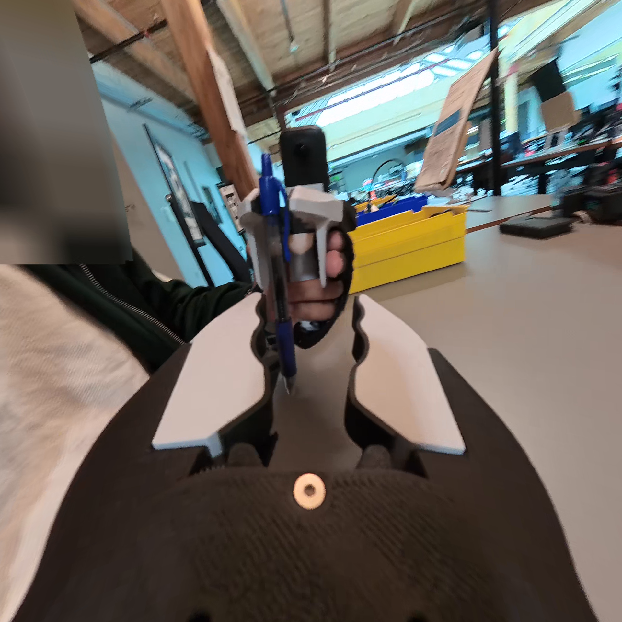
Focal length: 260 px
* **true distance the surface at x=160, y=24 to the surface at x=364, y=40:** 3.64 meters
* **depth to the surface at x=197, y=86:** 1.56 meters
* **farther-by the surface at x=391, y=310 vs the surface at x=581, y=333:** 0.17 meters
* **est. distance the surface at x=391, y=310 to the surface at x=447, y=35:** 6.84 meters
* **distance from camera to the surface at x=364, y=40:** 4.62 meters
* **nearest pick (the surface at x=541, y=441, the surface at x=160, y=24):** the surface at x=541, y=441
